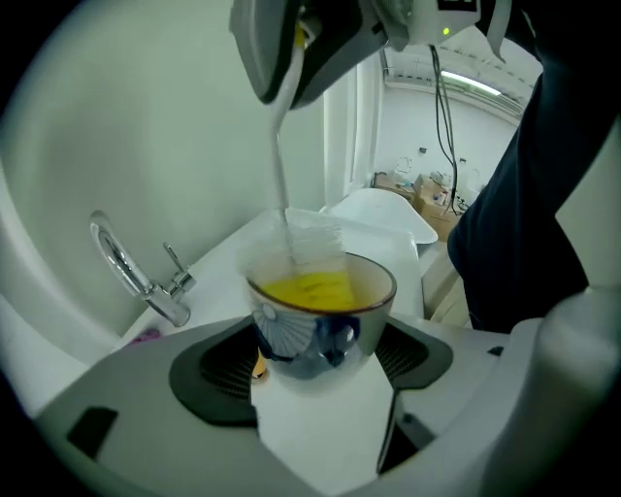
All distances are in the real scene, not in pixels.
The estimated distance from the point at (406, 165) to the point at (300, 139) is three hundred twenty centimetres.
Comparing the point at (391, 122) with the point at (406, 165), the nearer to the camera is the point at (391, 122).
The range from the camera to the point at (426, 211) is one hundred fifty-seven centimetres.
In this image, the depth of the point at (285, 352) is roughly eight centimetres.
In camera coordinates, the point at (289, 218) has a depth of fifty-five centimetres.
